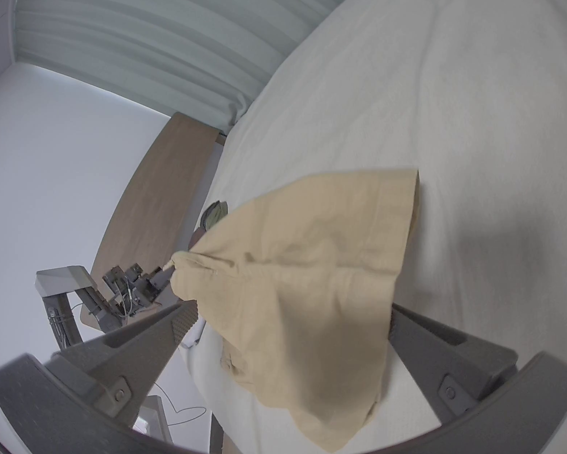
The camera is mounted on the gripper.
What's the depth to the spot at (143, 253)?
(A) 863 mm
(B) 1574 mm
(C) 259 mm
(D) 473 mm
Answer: A
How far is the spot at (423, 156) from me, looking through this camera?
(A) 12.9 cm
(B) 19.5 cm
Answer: A
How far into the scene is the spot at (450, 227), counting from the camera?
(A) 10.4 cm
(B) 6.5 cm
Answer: A
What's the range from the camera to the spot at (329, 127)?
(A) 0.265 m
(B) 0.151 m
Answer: A
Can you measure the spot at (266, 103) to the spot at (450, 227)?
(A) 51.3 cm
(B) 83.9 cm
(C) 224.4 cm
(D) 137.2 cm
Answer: B
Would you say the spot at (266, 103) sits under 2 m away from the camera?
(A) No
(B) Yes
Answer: B
